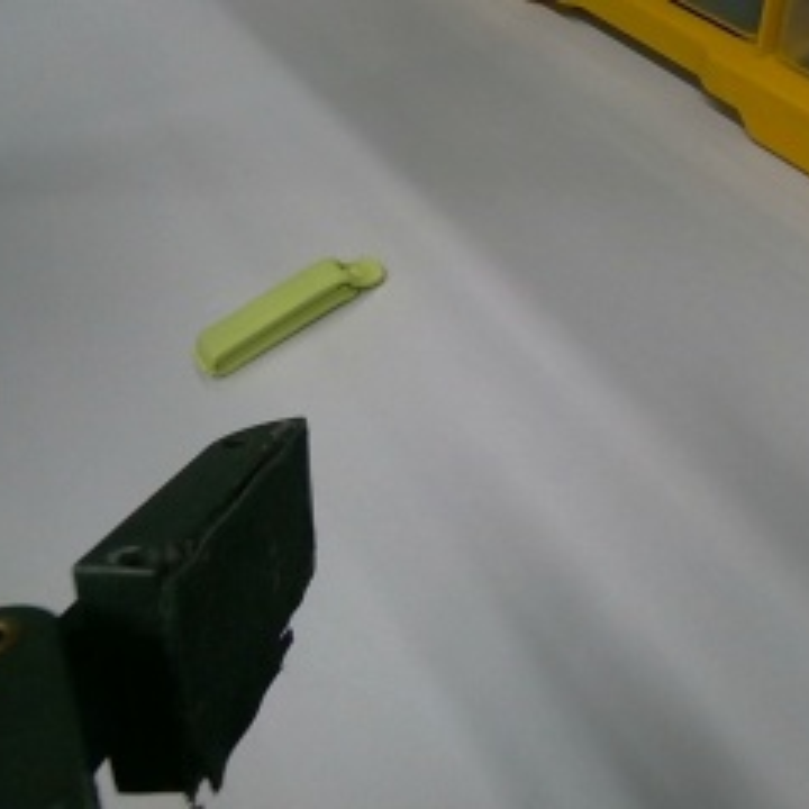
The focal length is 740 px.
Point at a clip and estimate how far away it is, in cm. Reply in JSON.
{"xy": [284, 315], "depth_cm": 23.7}
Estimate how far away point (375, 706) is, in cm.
17.3
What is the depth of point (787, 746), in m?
0.160
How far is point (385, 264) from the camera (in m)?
0.259
